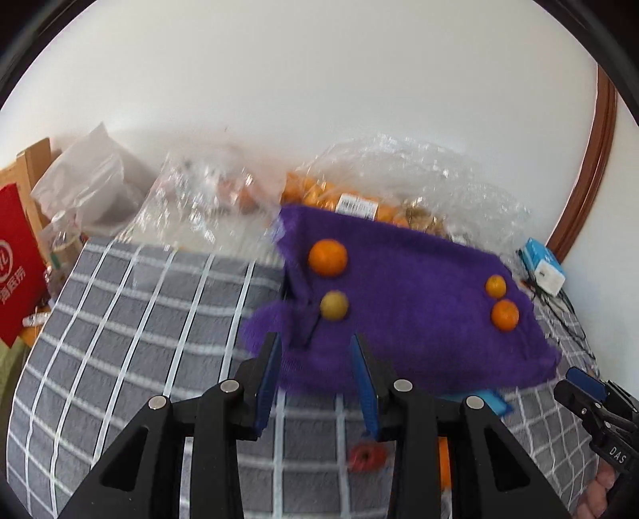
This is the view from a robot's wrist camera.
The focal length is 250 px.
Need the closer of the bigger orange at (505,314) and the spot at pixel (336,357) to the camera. the spot at pixel (336,357)
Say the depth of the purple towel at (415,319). 23.3 cm
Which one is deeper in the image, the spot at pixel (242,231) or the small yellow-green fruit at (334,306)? the spot at pixel (242,231)
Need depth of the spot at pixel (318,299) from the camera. 22.7 cm
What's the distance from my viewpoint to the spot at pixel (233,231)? 25.4 cm
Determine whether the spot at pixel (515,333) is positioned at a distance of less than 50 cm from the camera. yes
